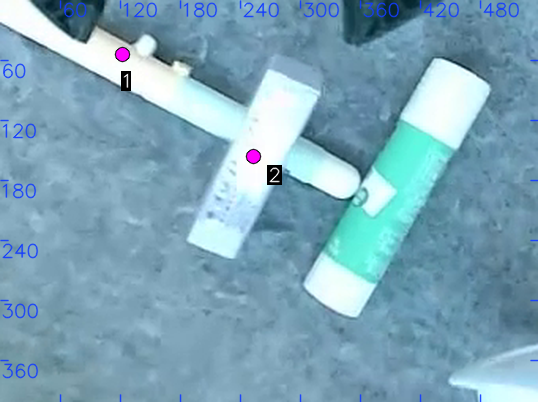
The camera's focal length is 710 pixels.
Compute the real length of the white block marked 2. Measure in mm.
61 mm.

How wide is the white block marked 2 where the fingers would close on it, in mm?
15 mm.

